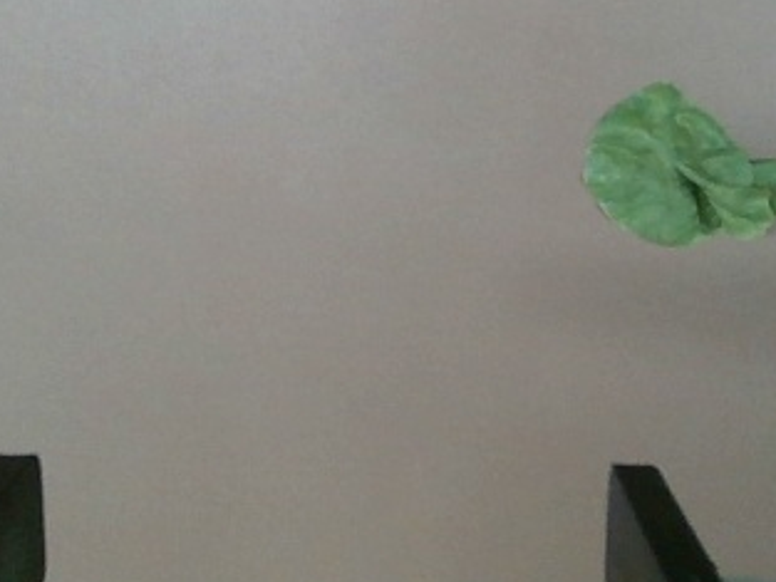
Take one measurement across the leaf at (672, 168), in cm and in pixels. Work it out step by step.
True span ≈ 12.0 cm
Endpoints: (596, 129), (774, 222)
Span in pixels = √((774 − 596)² + (222 − 129)²) = 201 px
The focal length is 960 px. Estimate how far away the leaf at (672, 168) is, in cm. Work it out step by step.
Distance from the camera = focal length × true span ÷ span in pixels = 960 × 12.0 ÷ 201 = 57.3 cm
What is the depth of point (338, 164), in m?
0.60
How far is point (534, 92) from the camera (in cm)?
58.7
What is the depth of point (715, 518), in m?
0.61
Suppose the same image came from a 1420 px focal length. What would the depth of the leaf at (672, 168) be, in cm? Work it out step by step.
Distance from the camera = focal length × true span ÷ span in pixels = 1420 × 12.0 ÷ 201 = 84.8 cm
